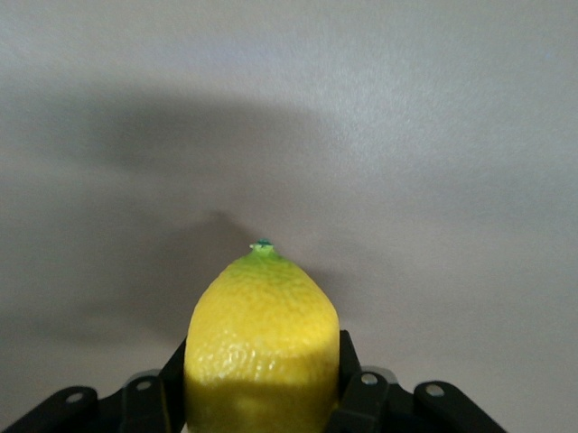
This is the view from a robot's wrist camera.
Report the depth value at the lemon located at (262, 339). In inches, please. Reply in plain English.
Seen from the camera, the lemon located at (262, 339) lies at a depth of 4.2 inches.
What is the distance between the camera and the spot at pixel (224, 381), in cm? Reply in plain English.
The spot at pixel (224, 381) appears at a camera distance of 10.5 centimeters.
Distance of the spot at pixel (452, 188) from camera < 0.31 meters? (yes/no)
yes
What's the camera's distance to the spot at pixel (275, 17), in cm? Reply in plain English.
The spot at pixel (275, 17) appears at a camera distance of 15.8 centimeters.
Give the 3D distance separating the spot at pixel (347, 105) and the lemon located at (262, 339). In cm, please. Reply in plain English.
As the crow flies, the spot at pixel (347, 105) to the lemon located at (262, 339) is 11.7 centimeters.
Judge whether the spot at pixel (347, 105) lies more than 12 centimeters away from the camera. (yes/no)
yes
